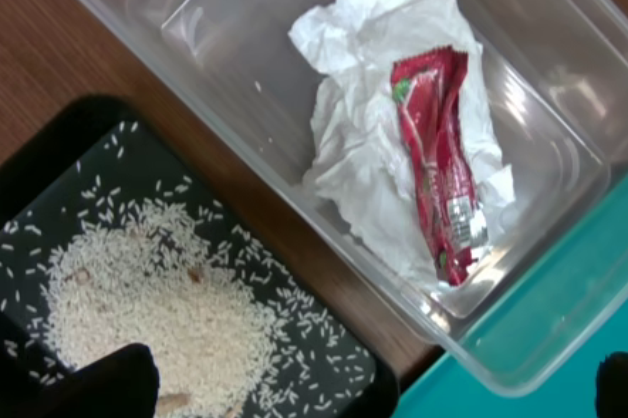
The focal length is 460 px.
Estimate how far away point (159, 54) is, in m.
0.301
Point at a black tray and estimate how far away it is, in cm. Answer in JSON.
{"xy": [95, 141], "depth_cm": 30.4}
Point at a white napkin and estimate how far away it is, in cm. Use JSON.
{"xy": [392, 19], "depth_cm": 28.8}
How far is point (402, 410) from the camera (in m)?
0.326
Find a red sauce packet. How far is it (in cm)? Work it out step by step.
Pixel: (429, 73)
Opposite edges: (428, 53), (449, 284)
Span in the image = √((449 − 428)² + (284 − 53)²) = 232 px
Actual span ≈ 13.5 cm
Depth = focal length × actual span / span in the image = 460 × 13.5 / 232 = 26.8 cm
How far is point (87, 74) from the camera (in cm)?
30.4
